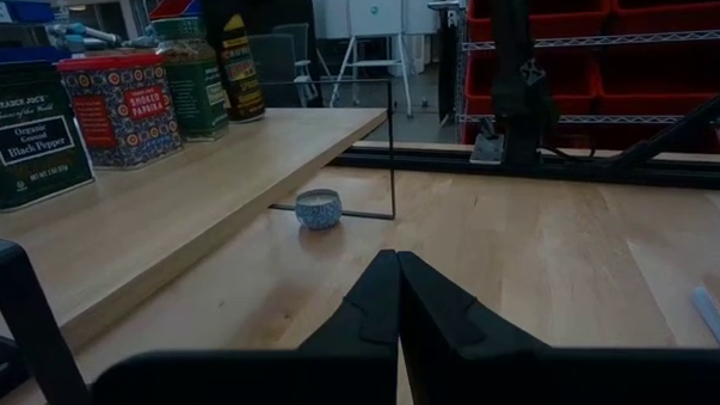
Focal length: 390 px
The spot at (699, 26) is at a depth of 57 in.
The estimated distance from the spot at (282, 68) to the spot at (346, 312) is 129 in.
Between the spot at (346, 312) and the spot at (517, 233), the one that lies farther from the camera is the spot at (517, 233).
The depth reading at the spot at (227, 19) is 15 in.
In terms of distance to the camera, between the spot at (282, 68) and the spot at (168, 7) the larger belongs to the spot at (168, 7).
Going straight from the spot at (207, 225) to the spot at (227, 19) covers 11 in.
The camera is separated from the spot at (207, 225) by 8 in.
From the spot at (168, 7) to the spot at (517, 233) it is 211 in.
